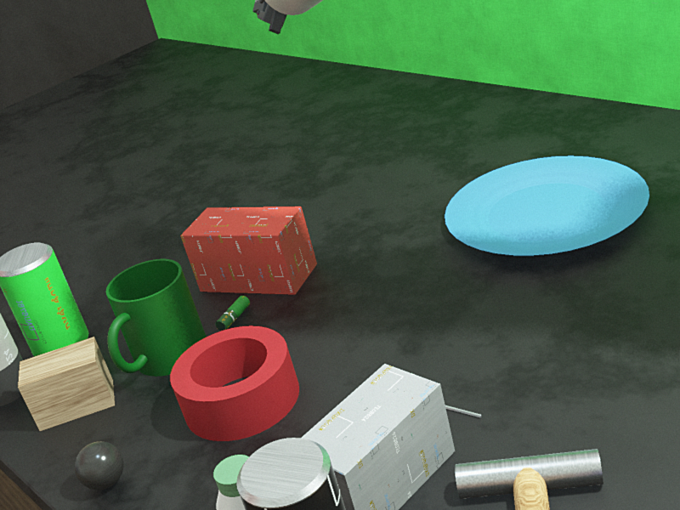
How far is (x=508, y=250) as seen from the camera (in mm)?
1026

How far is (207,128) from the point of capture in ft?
5.254

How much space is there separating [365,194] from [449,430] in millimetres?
523

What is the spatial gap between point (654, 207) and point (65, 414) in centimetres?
67.2

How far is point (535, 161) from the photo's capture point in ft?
3.904

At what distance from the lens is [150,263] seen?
1017 mm

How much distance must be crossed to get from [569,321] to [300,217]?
333 millimetres

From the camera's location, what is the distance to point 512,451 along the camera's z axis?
78.3 cm

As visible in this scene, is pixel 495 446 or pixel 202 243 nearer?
pixel 495 446

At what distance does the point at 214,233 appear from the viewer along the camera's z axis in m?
1.075

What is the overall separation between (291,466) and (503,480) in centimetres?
18.3

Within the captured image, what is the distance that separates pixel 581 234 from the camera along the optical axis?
40.58 inches

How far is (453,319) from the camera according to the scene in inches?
37.96

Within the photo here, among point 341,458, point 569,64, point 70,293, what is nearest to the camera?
point 341,458

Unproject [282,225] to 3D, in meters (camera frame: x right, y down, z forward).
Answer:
(-0.064, -0.033, 1.053)

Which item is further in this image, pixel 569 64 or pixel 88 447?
pixel 569 64

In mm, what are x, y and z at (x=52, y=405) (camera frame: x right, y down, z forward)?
(-288, 150, 950)

